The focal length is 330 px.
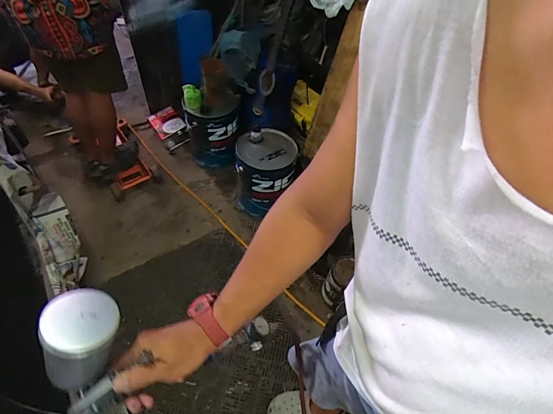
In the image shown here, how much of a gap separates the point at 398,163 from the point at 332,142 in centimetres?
10.3

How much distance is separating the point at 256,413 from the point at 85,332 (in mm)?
1057

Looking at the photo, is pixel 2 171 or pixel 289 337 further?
pixel 289 337

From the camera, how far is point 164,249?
1570mm

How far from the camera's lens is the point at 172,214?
1727mm

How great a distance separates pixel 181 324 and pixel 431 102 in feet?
1.361

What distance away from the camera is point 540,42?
18.2 centimetres

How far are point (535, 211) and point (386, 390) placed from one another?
28.0 cm

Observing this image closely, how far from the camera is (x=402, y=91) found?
238 mm

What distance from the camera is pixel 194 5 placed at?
6.174 feet

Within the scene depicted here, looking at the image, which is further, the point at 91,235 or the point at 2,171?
the point at 91,235

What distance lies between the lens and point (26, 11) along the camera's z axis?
42.97 inches

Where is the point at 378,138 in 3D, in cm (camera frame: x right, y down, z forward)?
(8.6, -5.8, 27.9)

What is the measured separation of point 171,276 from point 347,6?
52.07 inches

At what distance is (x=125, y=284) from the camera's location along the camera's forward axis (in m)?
1.410

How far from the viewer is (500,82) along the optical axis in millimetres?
197

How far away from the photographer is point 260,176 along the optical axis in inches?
59.58

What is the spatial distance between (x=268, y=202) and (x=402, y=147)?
1370 mm

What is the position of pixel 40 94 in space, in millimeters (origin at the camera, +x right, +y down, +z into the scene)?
(-1442, -689, 2020)

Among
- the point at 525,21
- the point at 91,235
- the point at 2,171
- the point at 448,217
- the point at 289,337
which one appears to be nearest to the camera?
the point at 525,21

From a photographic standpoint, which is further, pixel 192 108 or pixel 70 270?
pixel 192 108

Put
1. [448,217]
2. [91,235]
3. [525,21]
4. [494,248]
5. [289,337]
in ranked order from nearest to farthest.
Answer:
[525,21], [494,248], [448,217], [289,337], [91,235]

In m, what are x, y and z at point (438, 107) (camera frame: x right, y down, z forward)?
(0.109, -0.067, 0.222)
